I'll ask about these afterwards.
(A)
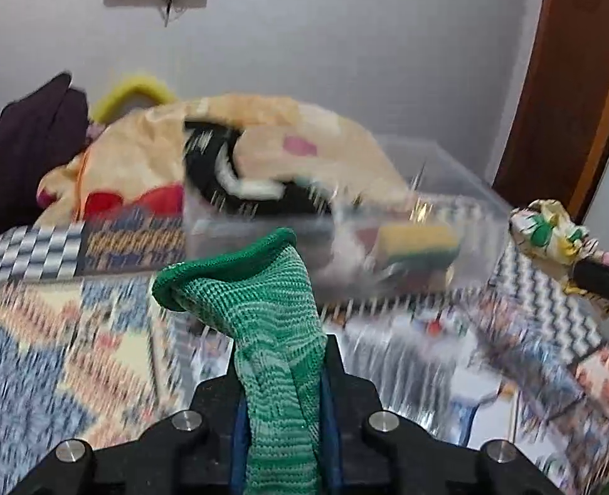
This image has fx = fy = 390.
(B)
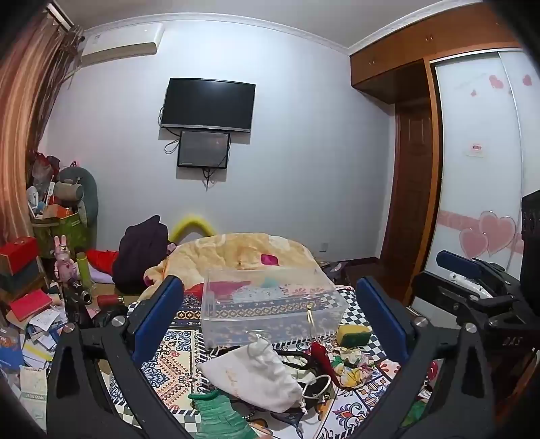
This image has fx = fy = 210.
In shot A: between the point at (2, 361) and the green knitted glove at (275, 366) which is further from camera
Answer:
the point at (2, 361)
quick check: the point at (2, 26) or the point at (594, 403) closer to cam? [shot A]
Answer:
the point at (594, 403)
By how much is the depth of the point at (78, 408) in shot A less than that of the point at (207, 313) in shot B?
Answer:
12 centimetres
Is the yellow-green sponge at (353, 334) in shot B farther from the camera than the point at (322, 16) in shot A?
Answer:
nope
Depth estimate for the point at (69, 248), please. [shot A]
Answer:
28 centimetres
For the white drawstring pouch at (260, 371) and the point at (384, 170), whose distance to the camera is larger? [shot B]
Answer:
the point at (384, 170)
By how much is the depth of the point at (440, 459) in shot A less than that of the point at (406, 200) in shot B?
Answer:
192 centimetres
